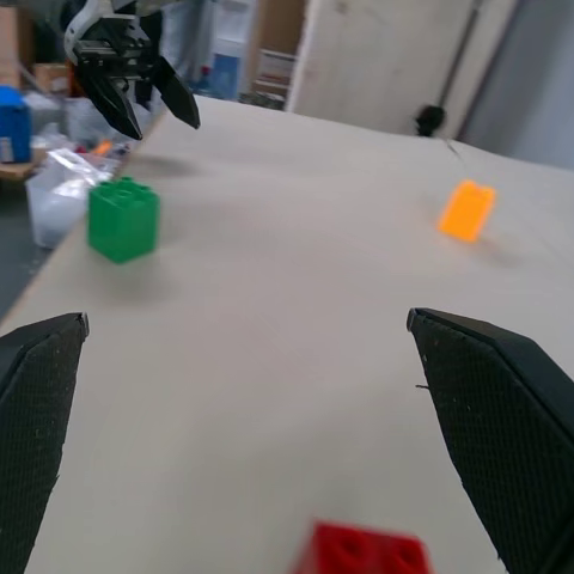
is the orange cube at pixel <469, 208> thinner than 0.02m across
no
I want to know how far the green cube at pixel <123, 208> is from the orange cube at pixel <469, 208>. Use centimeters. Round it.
30cm
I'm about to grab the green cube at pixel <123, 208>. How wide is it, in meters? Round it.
0.04m
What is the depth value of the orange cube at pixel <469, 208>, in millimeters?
405mm
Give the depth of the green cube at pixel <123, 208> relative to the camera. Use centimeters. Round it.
27cm
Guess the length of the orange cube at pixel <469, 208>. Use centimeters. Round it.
5cm
